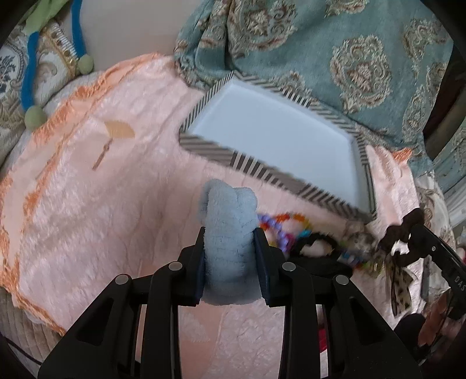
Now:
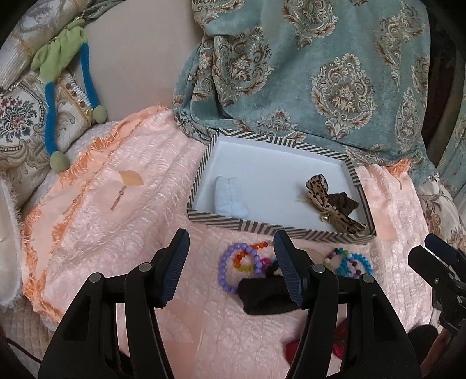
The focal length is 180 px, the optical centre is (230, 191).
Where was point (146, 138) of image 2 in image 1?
[139, 85]
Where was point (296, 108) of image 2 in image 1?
[312, 73]
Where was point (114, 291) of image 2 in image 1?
on the gripper
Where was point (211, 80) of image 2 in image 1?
[224, 28]
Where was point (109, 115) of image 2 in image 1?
[96, 65]
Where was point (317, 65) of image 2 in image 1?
[340, 37]
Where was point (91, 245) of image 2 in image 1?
[68, 220]
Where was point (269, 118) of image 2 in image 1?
[282, 78]
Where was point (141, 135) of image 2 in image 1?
[134, 81]
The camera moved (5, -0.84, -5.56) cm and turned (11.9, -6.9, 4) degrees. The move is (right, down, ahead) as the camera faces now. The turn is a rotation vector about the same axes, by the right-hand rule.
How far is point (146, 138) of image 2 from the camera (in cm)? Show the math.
Match in image 1: (139, 85)
Lens distortion: too large to triangulate
Depth ≈ 40.2 cm
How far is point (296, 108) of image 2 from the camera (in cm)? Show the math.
Match in image 1: (312, 73)
Lens distortion: too large to triangulate
Depth ≈ 42.1 cm
